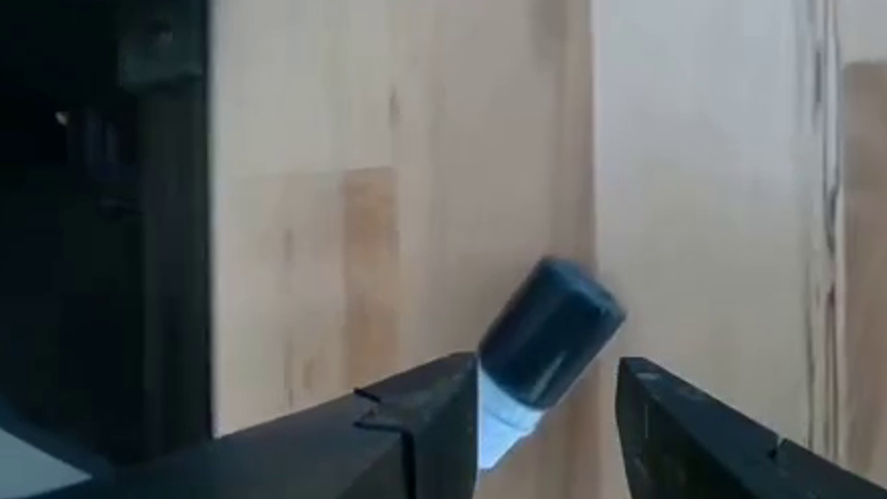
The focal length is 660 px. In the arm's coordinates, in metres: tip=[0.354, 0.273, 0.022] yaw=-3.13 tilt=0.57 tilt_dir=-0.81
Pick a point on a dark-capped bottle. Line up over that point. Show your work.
Dark-capped bottle: at (540, 347)
Going straight down, the gripper lands at: (580, 371)
Offset right in the image ≈ -0.007 m
Offset up in the image ≈ 0.005 m
Image right, in the arm's axes = (cos(yaw), sin(yaw)) = (cos(-3.13), sin(-3.13)) = (-1.000, -0.012)
Image up, in the arm's axes = (-sin(yaw), cos(yaw)) = (0.012, -1.000)
Move = offset right * image right + offset up * image up = -0.007 * (-1.000, -0.012) + 0.005 * (0.012, -1.000) = (0.007, -0.005) m
Goal = tip + move = (0.354, 0.273) + (0.007, -0.005) = (0.361, 0.268) m
Length of the move = sqrt(0.007^2 + (-0.005)^2) = 0.009 m
Lined up before the move (within 0.02 m)? 0.009 < 0.02, so yes
